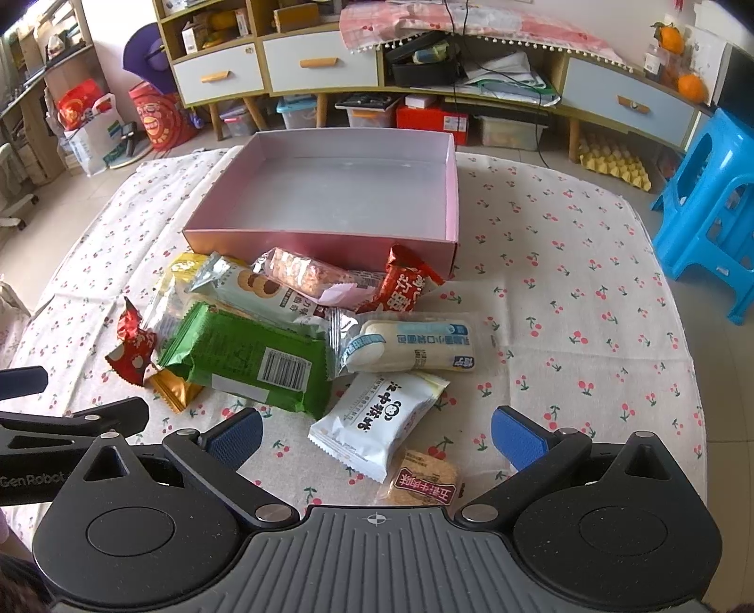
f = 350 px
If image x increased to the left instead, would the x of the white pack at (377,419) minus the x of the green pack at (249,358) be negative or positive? negative
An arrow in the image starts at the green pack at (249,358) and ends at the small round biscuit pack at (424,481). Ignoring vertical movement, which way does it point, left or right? right
